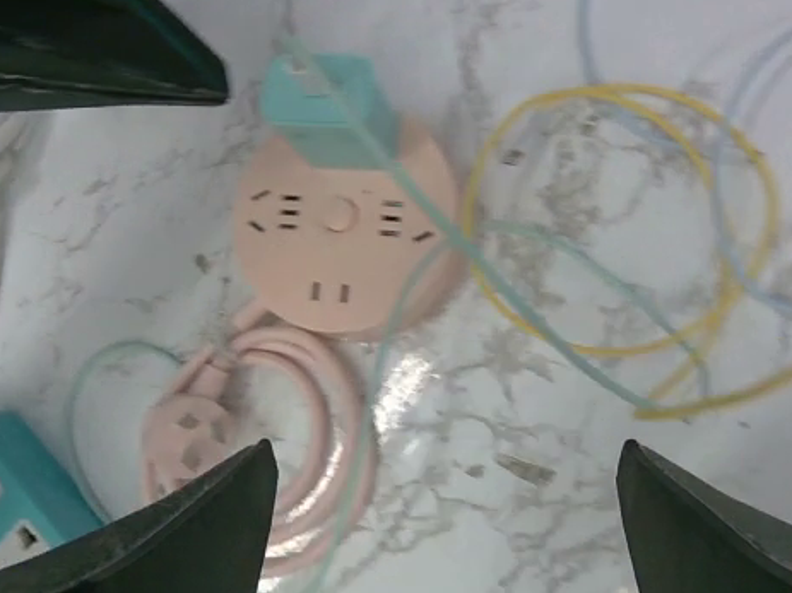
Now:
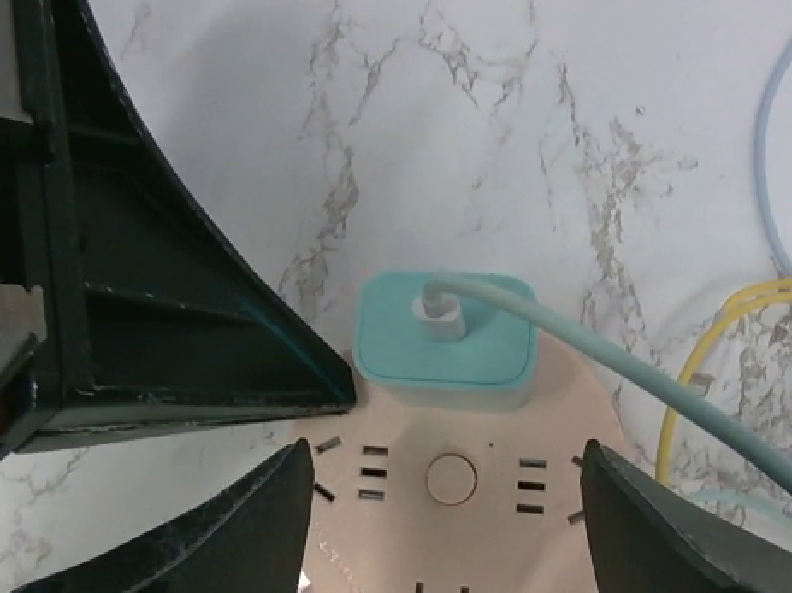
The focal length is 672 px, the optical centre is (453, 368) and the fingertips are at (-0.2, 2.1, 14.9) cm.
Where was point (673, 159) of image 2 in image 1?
[522, 2]
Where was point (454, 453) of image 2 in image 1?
[342, 198]
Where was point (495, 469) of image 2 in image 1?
[368, 207]
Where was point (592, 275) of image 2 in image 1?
[457, 89]
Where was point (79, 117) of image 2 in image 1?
out of view
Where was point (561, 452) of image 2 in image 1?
[412, 196]
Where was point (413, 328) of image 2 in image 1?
[296, 91]
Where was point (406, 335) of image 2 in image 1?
[292, 91]
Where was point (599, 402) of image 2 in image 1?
[438, 163]
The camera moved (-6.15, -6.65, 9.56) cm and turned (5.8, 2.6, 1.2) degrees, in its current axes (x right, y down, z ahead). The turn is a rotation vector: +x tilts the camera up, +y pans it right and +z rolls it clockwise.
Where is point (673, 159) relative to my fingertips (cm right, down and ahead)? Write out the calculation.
Match in image 1: (522, 2)
Lens distortion: small
Corrected for the turn = (522, 2) rotated by (-5.8, -2.6, -1.2) degrees = (482, 86)
Parallax in x = 482 - 673 = -191 px
Pixels from centre = 482 - 453 = 29 px
Depth = (focal length × move right - pixels from centre × move ahead) / parallax = (672 × (-6.15) - 29 × 9.56) / (-191) = (-4132.8 - 277.24) / (-191) = -4410.04 / (-191) = 23.1 cm
Right of the camera = (x - centre x) × depth / focal length = (673 - 453) × 23.1 / 672 = 7.6 cm
Down from the camera = (y - centre y) × depth / focal length = (159 - 368) × 23.1 / 672 = -7.2 cm
Offset = (right, down, depth) - fingertips = (7.6, -7.2, 23.1) - (-0.2, 2.1, 14.9) = (7.8, -9.3, 8.2) cm
Between the fingers? no
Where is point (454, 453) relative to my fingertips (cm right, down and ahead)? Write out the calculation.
Match in image 1: (342, 198)
Lens distortion: small
Corrected for the turn = (342, 198) rotated by (-5.8, -2.6, -1.2) degrees = (310, 270)
Parallax in y = 270 - 453 = -183 px
Pixels from centre = 270 - 368 = -98 px
Depth = (focal length × move down - pixels from centre × move ahead) / parallax = (672 × (-6.65) - (-98) × 9.56) / (-183) = (-4468.8 - (-936.88)) / (-183) = -3531.92 / (-183) = 19.3 cm
Right of the camera = (x - centre x) × depth / focal length = (454 - 453) × 19.3 / 672 = 0.0 cm
Down from the camera = (y - centre y) × depth / focal length = (453 - 368) × 19.3 / 672 = 2.4 cm
Offset = (right, down, depth) - fingertips = (0.0, 2.4, 19.3) - (-0.2, 2.1, 14.9) = (0.2, 0.3, 4.4) cm
Between the fingers? no
